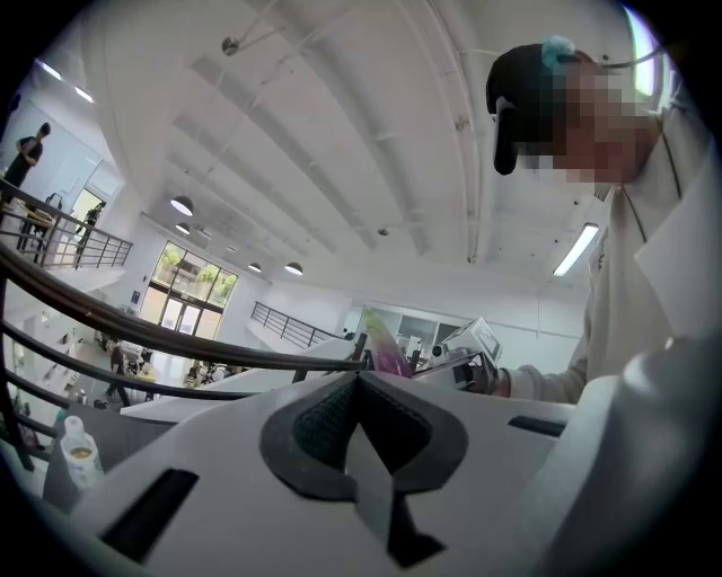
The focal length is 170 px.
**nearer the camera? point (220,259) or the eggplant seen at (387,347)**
The eggplant seen at (387,347)

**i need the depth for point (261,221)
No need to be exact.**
474 centimeters

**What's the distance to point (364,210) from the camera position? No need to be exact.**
359 centimeters

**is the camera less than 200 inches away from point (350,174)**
Yes

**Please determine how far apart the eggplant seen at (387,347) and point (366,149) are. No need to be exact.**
268 centimeters

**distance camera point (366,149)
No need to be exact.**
198 centimeters

